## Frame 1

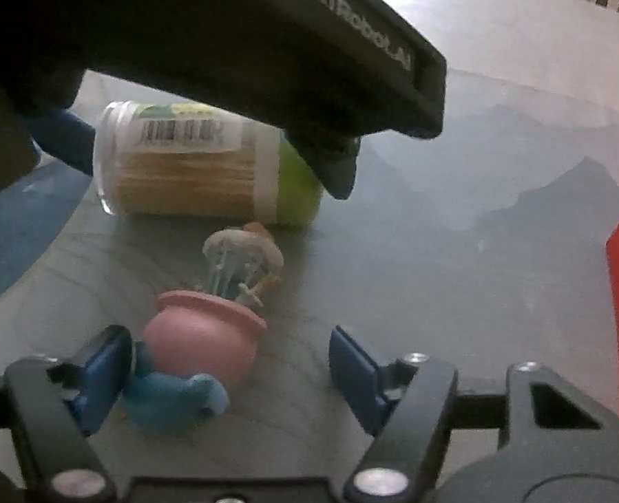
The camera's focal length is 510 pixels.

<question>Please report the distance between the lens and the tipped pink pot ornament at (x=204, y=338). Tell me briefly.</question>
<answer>Maybe 13.2 centimetres.</answer>
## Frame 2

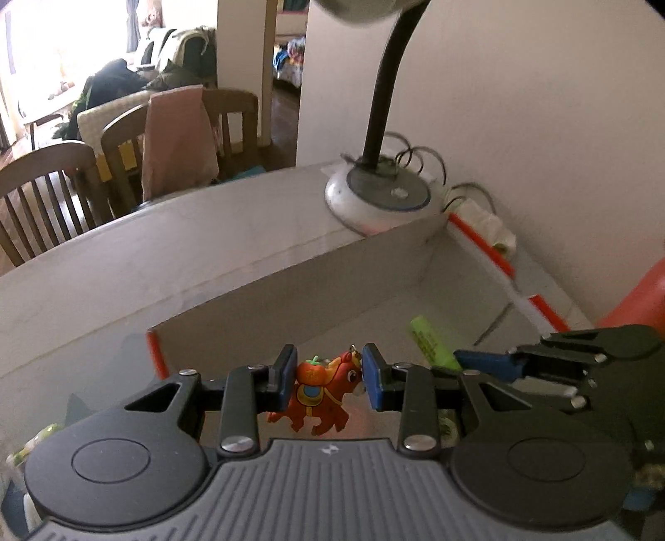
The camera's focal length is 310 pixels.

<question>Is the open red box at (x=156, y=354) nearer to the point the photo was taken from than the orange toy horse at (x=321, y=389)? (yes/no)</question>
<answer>No.</answer>
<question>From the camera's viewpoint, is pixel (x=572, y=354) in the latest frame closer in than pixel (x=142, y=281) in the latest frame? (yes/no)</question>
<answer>Yes.</answer>
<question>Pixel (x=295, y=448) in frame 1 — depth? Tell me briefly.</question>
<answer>Somewhere near 14.9 centimetres.</answer>
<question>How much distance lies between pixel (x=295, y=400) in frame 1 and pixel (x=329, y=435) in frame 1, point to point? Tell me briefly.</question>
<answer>Around 1.6 centimetres, point to point.</answer>
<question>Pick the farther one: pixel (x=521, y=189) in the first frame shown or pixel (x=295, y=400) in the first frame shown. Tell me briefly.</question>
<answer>Farther: pixel (x=521, y=189) in the first frame shown</answer>
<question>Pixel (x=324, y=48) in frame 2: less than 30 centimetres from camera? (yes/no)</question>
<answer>No.</answer>
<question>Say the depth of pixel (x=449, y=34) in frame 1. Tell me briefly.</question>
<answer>About 30.0 centimetres.</answer>
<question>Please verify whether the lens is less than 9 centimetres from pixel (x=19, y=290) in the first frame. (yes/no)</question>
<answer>No.</answer>
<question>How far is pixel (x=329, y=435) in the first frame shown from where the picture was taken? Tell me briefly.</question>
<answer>Around 15.2 centimetres.</answer>
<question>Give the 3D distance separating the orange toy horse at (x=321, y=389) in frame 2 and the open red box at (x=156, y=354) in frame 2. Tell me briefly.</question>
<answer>10.0 centimetres or so.</answer>
